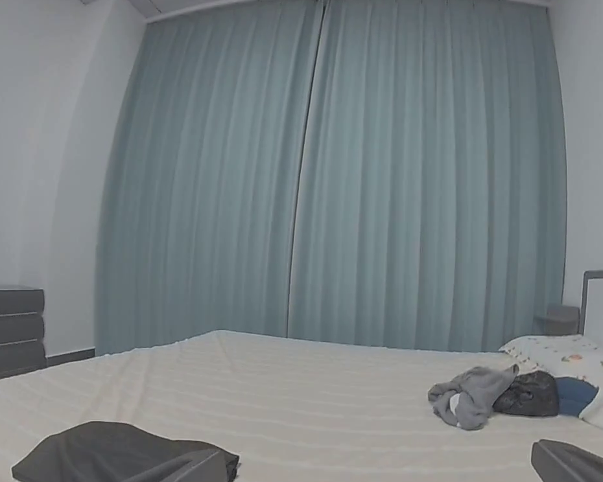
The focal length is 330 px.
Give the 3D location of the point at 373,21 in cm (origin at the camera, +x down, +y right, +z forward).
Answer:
(-161.0, 45.5, 220.9)

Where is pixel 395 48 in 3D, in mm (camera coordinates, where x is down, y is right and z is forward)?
(-1352, 596, 2133)

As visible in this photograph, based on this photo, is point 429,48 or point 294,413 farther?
point 429,48

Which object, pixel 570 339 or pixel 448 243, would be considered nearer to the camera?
pixel 570 339

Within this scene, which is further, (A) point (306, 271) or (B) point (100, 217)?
(B) point (100, 217)

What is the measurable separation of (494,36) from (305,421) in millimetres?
2629

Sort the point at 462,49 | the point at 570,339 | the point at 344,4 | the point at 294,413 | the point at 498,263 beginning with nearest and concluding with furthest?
the point at 294,413, the point at 570,339, the point at 498,263, the point at 462,49, the point at 344,4

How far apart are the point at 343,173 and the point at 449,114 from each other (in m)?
0.785

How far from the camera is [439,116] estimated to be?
6.497 ft

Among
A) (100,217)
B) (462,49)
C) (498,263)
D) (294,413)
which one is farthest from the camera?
(100,217)

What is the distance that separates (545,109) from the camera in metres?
1.795

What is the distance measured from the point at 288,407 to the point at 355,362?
564mm

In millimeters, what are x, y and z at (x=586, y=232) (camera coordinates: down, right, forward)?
(-90, 1546, 1437)

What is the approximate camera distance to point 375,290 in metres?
1.943

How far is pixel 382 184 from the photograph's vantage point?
2019 millimetres

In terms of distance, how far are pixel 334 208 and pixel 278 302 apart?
0.675 metres

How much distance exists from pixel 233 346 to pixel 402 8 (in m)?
2.515

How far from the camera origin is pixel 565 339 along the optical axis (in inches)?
47.43

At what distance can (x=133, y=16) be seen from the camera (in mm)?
2631

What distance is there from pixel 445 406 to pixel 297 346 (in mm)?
948

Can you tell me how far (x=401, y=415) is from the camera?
71.2 centimetres

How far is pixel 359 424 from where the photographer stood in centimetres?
66.8

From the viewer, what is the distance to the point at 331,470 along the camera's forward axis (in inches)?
18.87
